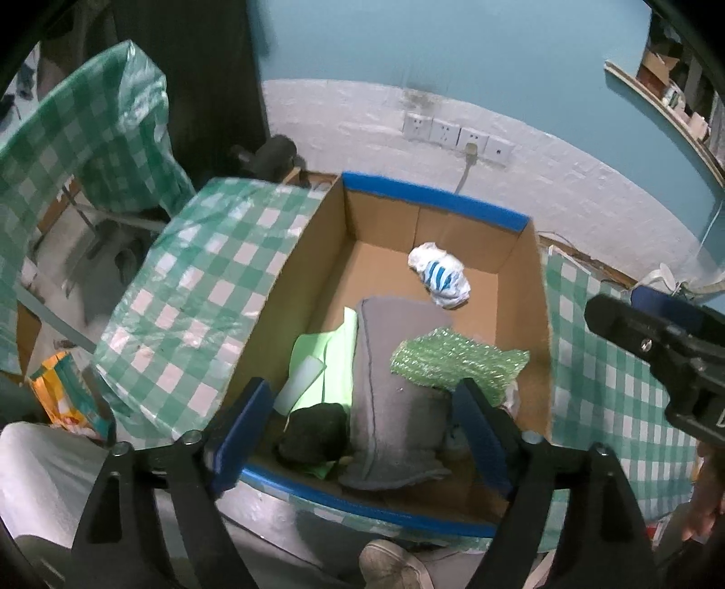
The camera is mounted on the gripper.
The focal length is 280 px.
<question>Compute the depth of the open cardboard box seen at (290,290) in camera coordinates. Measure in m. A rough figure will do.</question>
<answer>0.25 m</answer>
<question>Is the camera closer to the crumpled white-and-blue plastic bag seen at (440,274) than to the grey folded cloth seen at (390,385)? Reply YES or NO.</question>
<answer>NO</answer>
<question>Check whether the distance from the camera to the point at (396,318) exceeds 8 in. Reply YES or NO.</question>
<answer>YES</answer>
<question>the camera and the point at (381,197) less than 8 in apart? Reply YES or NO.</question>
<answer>NO</answer>
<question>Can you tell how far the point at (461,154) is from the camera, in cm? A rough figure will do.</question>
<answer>74 cm</answer>
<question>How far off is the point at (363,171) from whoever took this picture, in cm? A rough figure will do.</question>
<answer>92 cm</answer>
